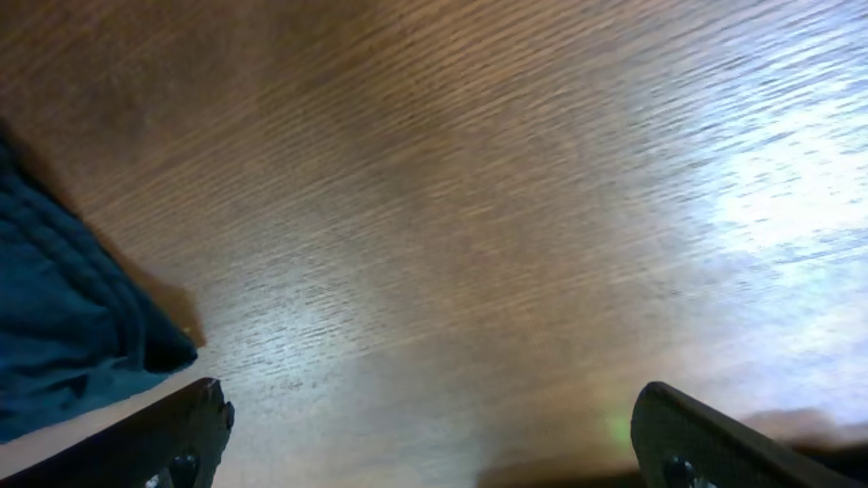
Q1. you're the gripper. is the cloth at column 95, row 346 less than 14 cm from your fingertips? (yes/no)
A1. No

